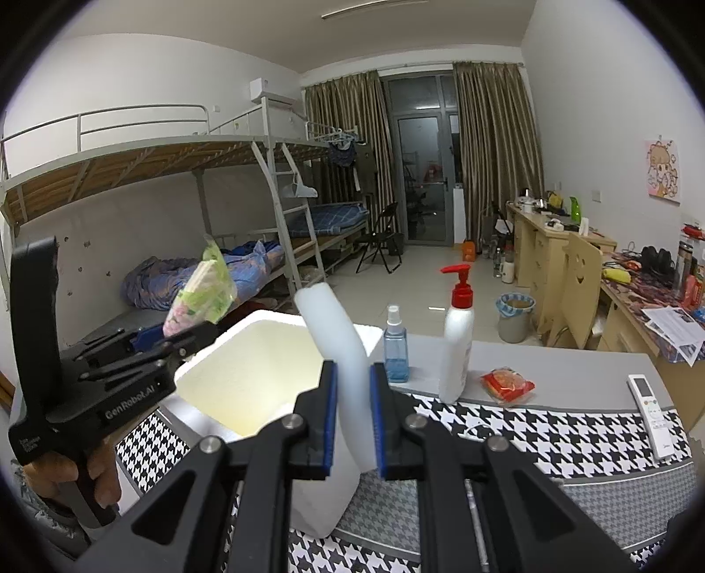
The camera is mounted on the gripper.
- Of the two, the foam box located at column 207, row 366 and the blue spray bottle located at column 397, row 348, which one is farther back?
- The blue spray bottle.
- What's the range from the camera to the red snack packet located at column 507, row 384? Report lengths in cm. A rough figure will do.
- Around 33 cm.
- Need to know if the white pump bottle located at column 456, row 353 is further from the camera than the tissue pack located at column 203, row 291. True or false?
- True.
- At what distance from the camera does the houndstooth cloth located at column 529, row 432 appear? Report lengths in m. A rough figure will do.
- Around 0.27 m.
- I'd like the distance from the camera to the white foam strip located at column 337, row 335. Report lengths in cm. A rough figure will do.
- Around 13 cm.
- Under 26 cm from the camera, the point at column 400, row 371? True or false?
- False.
